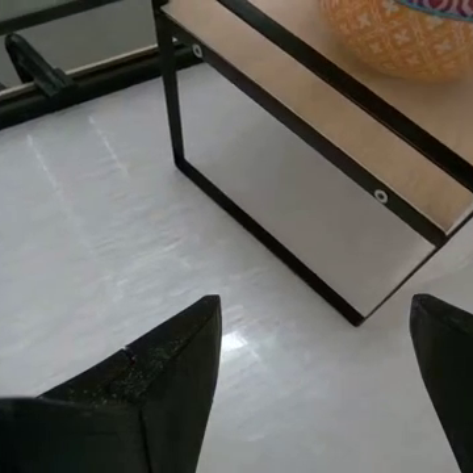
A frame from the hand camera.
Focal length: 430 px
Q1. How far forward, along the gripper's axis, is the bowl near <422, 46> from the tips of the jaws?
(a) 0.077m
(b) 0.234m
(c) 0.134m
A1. c

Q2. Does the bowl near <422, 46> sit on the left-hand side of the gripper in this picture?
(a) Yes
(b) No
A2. b

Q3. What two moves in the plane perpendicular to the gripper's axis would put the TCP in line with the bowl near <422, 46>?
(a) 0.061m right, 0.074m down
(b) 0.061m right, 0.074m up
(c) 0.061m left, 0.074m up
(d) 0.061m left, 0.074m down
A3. b

